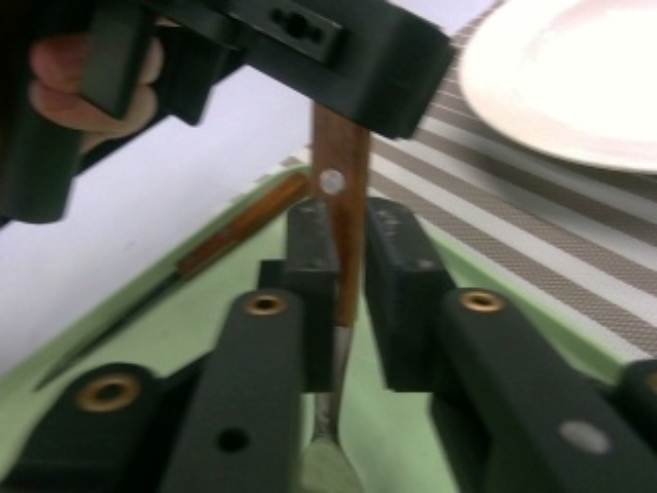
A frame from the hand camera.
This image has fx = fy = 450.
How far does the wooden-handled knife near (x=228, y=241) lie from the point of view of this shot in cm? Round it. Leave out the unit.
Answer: 27
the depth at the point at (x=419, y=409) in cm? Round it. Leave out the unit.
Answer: 18
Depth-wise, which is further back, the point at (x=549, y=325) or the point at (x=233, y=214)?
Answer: point at (x=233, y=214)
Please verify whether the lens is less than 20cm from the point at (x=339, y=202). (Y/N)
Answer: Y
